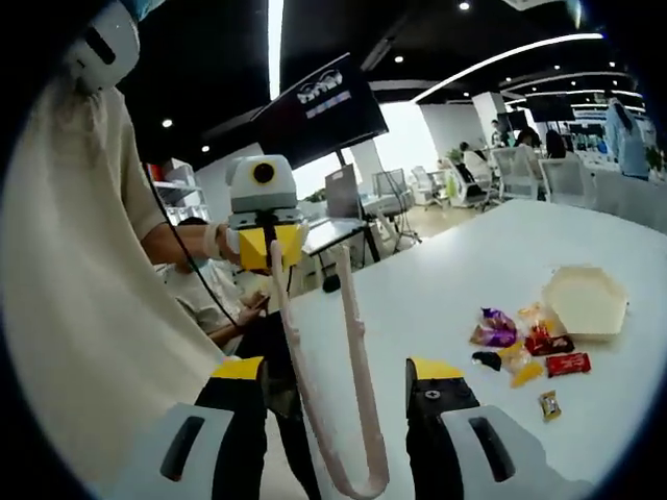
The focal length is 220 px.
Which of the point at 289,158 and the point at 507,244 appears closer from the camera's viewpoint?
the point at 507,244

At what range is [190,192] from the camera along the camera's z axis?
2573 mm

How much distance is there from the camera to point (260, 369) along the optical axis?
8.8 centimetres

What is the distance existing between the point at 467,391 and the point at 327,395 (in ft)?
1.015

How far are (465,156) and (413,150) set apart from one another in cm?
213.1

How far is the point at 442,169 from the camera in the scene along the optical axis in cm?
365.4

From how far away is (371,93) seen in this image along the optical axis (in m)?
0.593

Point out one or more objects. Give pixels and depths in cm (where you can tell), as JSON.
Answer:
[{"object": "white tabletop", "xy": [438, 292], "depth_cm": 46.7}, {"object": "wrapped snacks", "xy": [518, 349]}, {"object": "cream hexagonal container", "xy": [587, 299]}]

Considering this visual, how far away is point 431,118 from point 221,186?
5.295 meters

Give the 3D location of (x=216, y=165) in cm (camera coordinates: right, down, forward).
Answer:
(-261.2, -199.8, 393.1)

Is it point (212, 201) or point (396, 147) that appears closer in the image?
point (212, 201)

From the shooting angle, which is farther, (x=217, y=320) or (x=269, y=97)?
(x=269, y=97)

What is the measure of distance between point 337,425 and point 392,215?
8.628 ft

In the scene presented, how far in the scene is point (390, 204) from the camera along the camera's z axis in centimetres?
267.2

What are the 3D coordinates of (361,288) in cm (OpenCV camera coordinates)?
(6.6, 8.6, 62.0)

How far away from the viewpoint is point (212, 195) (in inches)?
159.22

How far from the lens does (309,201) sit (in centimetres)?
276.1

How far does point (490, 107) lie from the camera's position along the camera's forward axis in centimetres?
374.8
